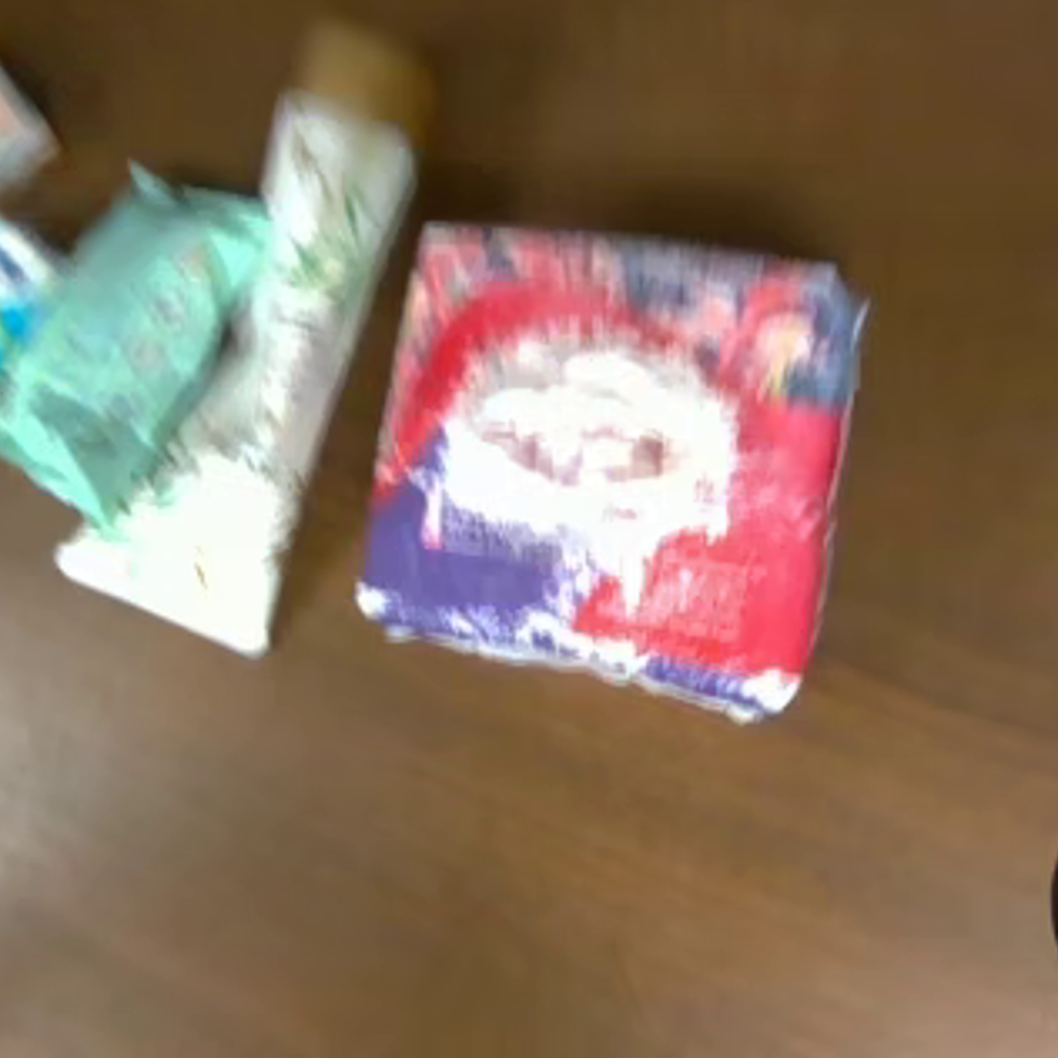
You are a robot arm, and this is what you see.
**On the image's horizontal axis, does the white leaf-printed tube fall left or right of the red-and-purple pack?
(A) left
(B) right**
A

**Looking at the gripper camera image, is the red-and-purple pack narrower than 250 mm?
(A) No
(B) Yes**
B

